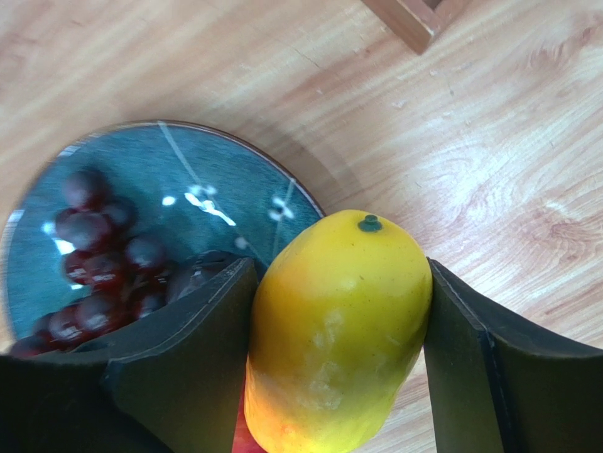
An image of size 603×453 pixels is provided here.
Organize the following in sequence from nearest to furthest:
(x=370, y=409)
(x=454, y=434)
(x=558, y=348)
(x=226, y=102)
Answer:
(x=558, y=348)
(x=454, y=434)
(x=370, y=409)
(x=226, y=102)

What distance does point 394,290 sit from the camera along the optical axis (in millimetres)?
114

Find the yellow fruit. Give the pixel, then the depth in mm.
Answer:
(339, 349), 112 mm

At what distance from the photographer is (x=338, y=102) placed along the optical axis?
0.738 feet

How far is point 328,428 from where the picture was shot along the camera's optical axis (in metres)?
0.122

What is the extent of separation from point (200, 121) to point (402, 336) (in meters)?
0.179

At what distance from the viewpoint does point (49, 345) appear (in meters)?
0.207

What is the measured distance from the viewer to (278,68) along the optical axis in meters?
0.227

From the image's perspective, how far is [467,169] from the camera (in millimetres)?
219

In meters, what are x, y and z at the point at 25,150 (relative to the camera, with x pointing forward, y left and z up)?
(0.265, 0.171, 0.047)

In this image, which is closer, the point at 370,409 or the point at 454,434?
the point at 454,434

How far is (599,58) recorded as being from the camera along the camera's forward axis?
196 millimetres

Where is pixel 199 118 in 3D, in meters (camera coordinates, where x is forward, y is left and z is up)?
(0.241, 0.059, 0.063)

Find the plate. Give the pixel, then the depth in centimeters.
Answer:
(211, 175), 22.9 centimeters

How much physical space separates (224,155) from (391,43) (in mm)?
107

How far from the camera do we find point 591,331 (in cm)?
22.4

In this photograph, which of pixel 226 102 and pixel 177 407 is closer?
pixel 177 407

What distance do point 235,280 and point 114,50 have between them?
0.187 meters

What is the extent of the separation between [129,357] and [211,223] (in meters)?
0.177
